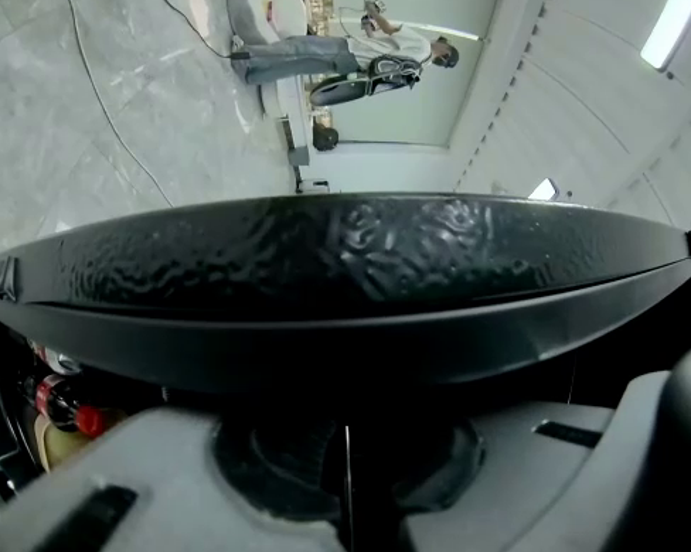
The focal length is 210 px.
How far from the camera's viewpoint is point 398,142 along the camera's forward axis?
2950 millimetres

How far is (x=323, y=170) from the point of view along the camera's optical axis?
124.16 inches

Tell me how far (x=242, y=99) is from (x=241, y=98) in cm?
3.3

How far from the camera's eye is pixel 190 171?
78.4 centimetres

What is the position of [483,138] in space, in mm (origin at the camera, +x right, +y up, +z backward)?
(2048, 1991, -2468)

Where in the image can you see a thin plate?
(346,446)

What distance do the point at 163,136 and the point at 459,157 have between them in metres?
3.719

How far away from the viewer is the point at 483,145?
249.8 centimetres

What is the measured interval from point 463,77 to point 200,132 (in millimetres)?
3101

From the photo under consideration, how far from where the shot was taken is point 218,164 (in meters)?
1.021

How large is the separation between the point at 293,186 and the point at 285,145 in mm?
644

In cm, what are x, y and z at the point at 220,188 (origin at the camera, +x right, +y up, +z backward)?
(-72.3, 49.6, -106.3)

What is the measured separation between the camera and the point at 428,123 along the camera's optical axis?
2621mm

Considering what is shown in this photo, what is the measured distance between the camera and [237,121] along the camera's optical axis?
1178mm

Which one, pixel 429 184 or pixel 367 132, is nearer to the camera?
pixel 367 132

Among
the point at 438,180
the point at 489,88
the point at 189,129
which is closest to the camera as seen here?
the point at 189,129

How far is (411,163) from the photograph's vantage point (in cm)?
306.7
